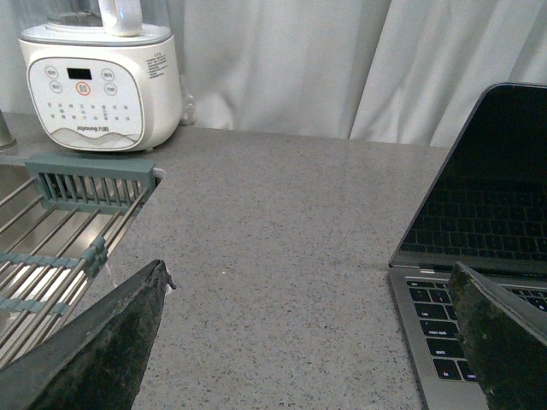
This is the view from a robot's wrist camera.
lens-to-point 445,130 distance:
0.646 metres
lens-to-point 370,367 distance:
0.272 metres
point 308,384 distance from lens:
0.258 metres
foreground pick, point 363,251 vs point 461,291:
Point 461,291
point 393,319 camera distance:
0.314 metres
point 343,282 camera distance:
0.348 metres
